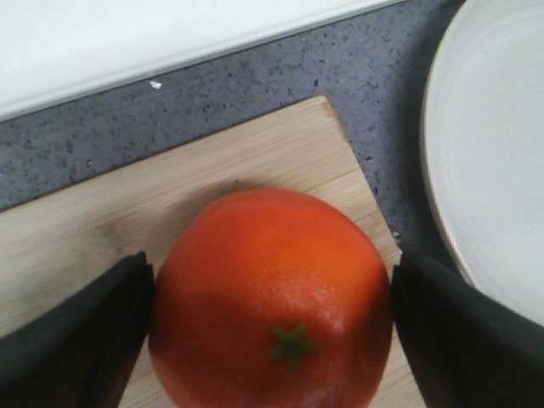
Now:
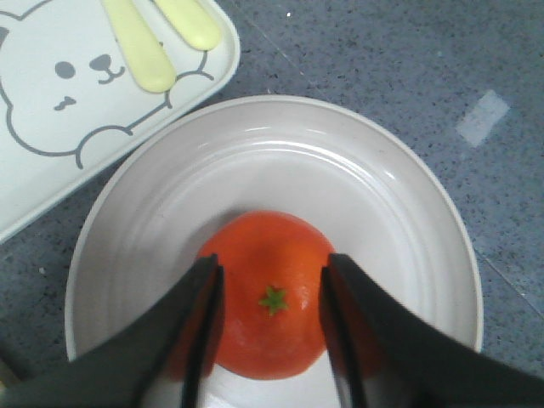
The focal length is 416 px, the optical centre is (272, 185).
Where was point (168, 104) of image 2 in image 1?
out of view
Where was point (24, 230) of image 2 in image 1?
[361, 18]
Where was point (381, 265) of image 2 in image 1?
out of view
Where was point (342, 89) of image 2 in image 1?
out of view
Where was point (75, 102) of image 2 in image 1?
out of view
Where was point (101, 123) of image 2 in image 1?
out of view
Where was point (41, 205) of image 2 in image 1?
out of view
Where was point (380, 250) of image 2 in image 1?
out of view
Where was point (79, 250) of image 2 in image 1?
[450, 35]
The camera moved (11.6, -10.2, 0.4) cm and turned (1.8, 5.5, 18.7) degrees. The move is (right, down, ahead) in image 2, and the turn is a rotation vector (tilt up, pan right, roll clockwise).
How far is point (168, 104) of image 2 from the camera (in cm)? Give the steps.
In image 1: out of view, so can't triangulate
Estimated depth ≈ 23.0 cm
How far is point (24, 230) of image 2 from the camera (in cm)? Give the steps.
In image 1: (361, 18)
Lens distortion: small
Corrected for the turn = (361, 18) rotated by (-1.8, -5.5, -18.7) degrees = (265, 21)
Shift in x = 265 - 24 = 241 px
Pixels from centre = 265 - 272 = -7 px
Depth = (focal length × move right - pixels from centre × move ahead) / shift = (416 × 11.6 - (-7) × 0.4) / 241 = (4825.6 - (-2.8)) / 241 = 4828.4 / 241 = 20.0 cm
